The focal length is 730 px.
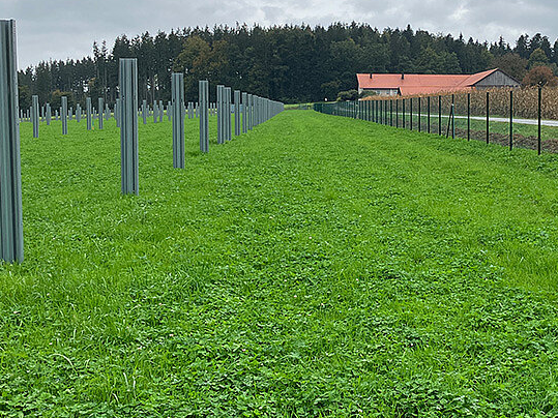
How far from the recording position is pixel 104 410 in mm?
4008

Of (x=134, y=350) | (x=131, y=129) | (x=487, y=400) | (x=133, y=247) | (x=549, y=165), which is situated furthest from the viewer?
(x=549, y=165)

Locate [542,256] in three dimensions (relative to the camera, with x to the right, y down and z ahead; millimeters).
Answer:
(2622, 478, 7027)

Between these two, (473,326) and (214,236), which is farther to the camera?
(214,236)

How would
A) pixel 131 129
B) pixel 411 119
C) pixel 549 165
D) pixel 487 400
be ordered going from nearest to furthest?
pixel 487 400 → pixel 131 129 → pixel 549 165 → pixel 411 119

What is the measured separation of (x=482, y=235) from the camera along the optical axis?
27.1 feet

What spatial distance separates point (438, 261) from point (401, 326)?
2090 mm

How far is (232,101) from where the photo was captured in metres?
30.2

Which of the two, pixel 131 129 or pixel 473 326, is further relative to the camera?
pixel 131 129

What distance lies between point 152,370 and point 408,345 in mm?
1605

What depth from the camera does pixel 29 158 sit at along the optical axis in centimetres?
2035

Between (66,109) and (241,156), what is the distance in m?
22.0

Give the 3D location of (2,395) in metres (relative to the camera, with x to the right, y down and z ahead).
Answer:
(-1.48, 1.01, 4.29)

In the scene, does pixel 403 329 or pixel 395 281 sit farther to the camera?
pixel 395 281

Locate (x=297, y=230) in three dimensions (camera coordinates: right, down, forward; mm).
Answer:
(237, 254, 8918)

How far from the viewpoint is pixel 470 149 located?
2080 cm

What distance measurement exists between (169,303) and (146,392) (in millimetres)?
1775

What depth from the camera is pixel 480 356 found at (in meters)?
4.49

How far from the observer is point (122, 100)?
13.4m

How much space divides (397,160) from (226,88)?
9.94 m

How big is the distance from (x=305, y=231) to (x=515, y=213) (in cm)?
301

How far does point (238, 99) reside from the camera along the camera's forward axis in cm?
3272

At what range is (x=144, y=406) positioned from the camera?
403 centimetres
